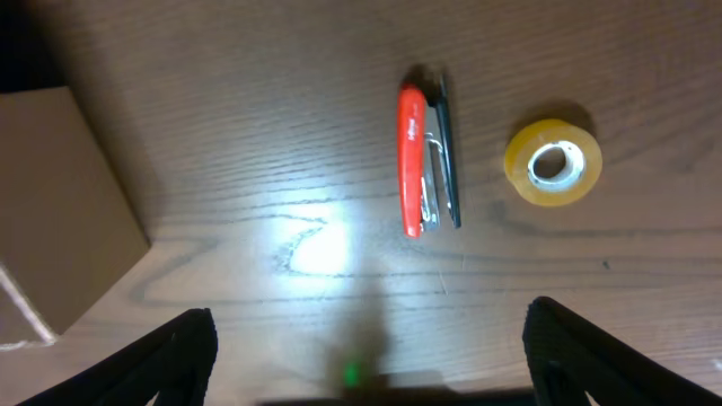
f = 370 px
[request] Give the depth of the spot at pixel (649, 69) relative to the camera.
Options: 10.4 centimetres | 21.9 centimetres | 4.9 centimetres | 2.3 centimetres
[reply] 21.9 centimetres
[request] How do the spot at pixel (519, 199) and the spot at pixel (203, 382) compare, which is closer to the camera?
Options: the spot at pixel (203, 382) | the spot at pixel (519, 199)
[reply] the spot at pixel (203, 382)
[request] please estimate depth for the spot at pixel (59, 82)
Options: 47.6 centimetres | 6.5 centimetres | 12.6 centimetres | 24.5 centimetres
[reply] 24.5 centimetres
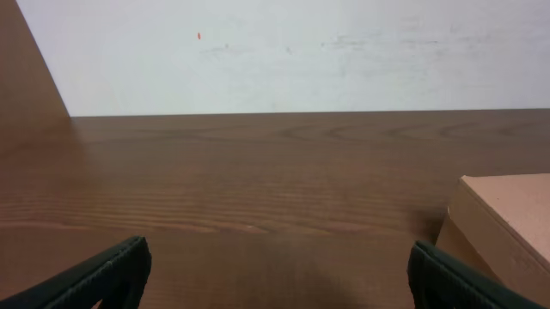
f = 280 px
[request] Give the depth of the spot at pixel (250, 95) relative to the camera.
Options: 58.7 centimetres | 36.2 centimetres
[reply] 58.7 centimetres
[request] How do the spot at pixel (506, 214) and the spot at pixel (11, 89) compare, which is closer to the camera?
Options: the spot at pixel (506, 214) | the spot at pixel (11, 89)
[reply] the spot at pixel (506, 214)
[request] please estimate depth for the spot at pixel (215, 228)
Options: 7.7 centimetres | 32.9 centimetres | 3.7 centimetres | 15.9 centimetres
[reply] 32.9 centimetres
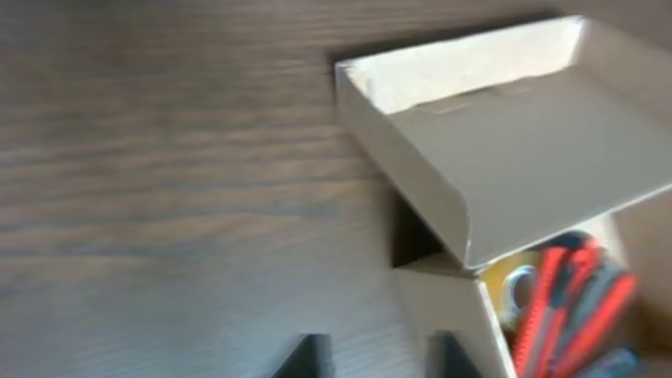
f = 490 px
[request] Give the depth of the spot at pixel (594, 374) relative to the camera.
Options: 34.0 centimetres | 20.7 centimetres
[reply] 34.0 centimetres
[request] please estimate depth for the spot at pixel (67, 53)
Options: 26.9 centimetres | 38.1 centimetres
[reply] 26.9 centimetres
